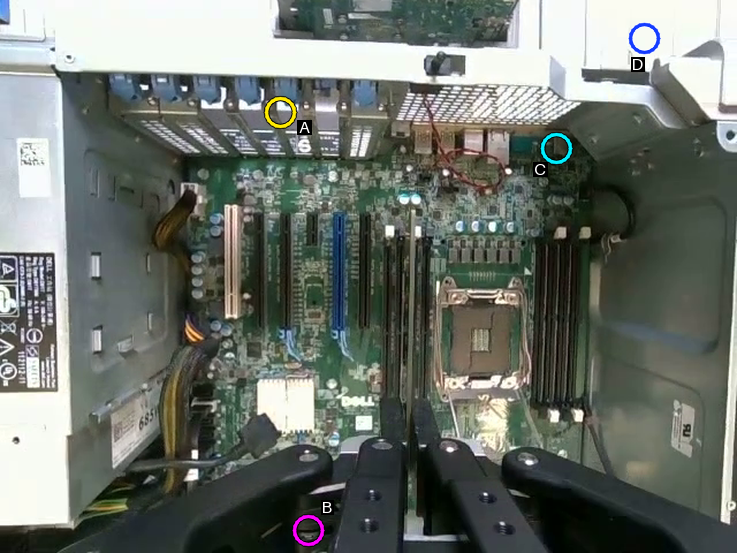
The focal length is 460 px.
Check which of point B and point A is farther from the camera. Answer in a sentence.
Point A sits farther back.
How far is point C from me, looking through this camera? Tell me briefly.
Somewhere near 0.368m.
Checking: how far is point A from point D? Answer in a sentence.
I'd say 0.342m.
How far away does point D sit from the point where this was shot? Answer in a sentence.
It's about 0.391m away.
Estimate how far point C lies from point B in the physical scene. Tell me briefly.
Roughly 0.357m.
